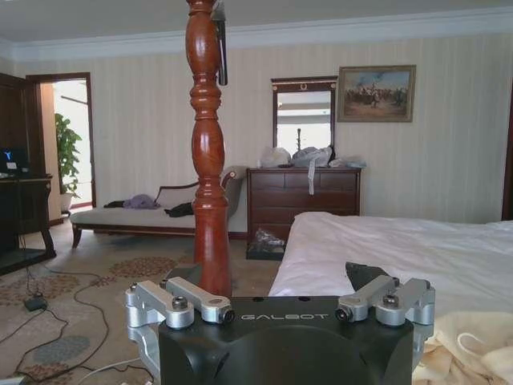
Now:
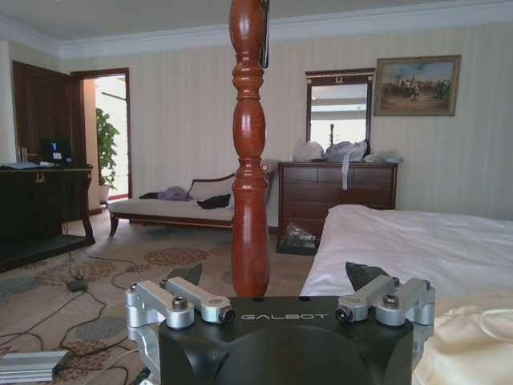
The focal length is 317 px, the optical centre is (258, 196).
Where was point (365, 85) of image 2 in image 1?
[328, 92]
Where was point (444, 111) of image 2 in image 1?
[402, 117]
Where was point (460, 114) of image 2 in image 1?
[417, 120]
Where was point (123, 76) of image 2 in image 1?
[83, 81]
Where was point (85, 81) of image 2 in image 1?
[42, 85]
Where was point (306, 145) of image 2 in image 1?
[273, 151]
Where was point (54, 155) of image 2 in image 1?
[8, 165]
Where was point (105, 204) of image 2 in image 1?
[67, 213]
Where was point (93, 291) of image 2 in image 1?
[54, 309]
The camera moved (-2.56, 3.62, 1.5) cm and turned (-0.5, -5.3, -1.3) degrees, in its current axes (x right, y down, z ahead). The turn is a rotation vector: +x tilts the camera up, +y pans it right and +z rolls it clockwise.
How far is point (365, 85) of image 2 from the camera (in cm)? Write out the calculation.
Match in image 1: (328, 92)
Lens distortion: small
Without the rotation = (328, 92) rotated by (0.5, 5.3, 1.3) degrees = (362, 88)
Disparity in x = 362 - 365 = -3 px, too small to triangulate
Depth ≈ 344.7 cm
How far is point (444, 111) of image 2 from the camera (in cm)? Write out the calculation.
Match in image 1: (402, 117)
Lens distortion: small
Without the rotation = (402, 117) rotated by (0.5, 5.3, 1.3) degrees = (441, 114)
Disparity in x = 441 - 444 = -3 px, too small to triangulate
Depth ≈ 331.0 cm
